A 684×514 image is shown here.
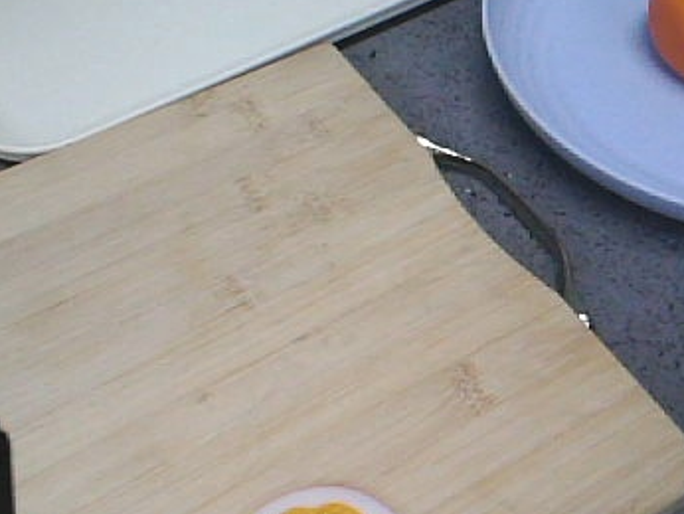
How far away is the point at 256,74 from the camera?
0.412 meters

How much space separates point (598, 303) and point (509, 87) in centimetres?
9.3

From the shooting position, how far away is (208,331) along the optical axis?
0.334m

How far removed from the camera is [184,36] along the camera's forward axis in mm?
449

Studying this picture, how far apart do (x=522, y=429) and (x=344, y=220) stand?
0.104 m

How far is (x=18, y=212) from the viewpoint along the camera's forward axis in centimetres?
37.0

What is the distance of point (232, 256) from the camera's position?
353 millimetres

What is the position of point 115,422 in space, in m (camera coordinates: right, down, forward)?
(-0.072, 0.053, 0.314)

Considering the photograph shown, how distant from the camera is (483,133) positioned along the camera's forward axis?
16.11 inches

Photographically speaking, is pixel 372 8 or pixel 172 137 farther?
pixel 372 8

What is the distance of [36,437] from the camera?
312 millimetres

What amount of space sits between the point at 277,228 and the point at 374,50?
0.125 metres

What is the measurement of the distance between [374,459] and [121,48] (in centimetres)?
24.1

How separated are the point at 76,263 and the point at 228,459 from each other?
99 millimetres

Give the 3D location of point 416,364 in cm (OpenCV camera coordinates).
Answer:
(2.5, 3.6, 32.2)

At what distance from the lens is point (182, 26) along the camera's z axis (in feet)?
1.487

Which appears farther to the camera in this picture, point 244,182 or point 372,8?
point 372,8

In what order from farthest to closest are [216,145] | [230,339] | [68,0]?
[68,0] → [216,145] → [230,339]

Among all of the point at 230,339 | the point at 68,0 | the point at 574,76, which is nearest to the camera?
the point at 230,339

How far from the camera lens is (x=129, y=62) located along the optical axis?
1.444ft

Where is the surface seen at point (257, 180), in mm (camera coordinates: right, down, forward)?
(-32, -29, 375)

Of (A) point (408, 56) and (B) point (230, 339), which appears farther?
(A) point (408, 56)

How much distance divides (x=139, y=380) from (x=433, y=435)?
0.323 ft
